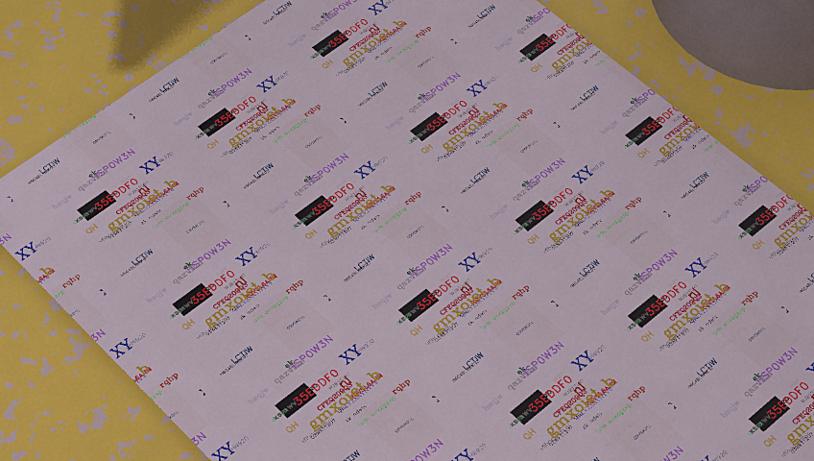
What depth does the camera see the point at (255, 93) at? ~72.3 cm
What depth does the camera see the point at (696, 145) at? ~70.2 cm
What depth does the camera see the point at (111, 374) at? ~65.9 cm
